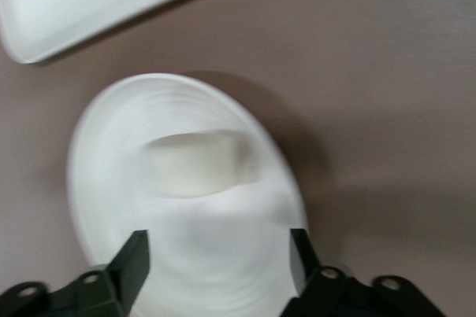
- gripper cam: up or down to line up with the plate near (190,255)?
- down
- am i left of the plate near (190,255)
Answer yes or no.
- no
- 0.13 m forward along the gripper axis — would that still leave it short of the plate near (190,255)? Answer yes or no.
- no
